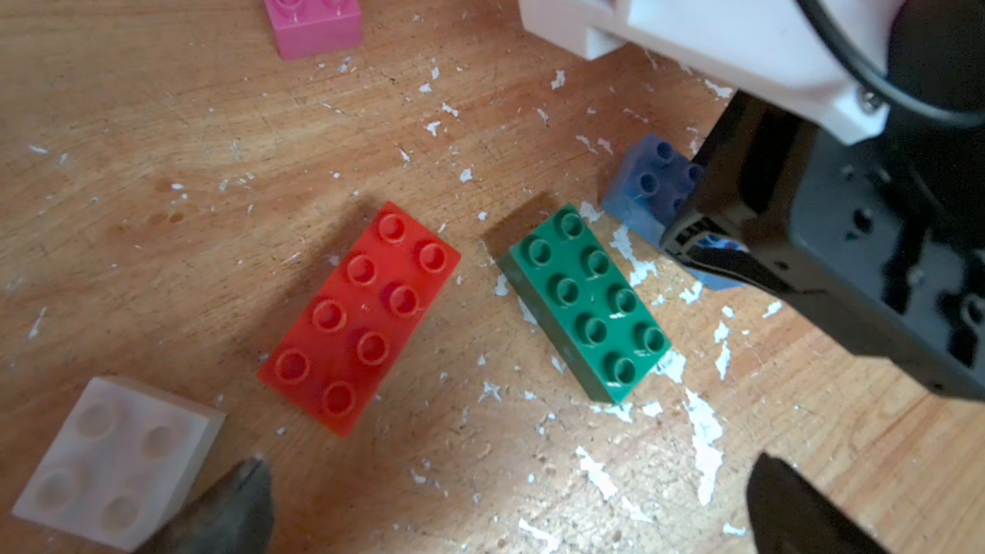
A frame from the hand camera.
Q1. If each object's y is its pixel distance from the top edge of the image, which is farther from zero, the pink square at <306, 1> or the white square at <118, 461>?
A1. The white square

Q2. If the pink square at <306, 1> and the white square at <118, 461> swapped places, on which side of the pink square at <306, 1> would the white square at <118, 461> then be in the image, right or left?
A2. Right

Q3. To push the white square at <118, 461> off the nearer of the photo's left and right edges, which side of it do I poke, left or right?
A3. Right

